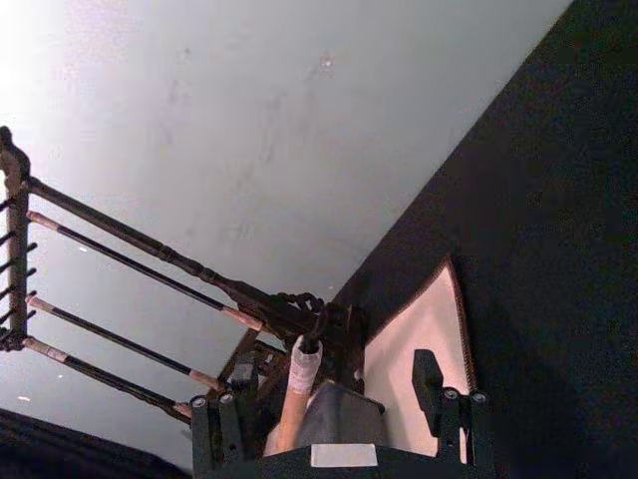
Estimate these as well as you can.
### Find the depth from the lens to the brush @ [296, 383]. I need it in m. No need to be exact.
around 0.21 metres

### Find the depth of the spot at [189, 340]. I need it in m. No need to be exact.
around 0.69 metres

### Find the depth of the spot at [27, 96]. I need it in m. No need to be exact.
around 0.45 metres

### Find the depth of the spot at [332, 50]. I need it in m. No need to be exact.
around 0.37 metres

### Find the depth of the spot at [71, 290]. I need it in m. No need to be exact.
around 0.66 metres

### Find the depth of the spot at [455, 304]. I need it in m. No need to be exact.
around 0.26 metres

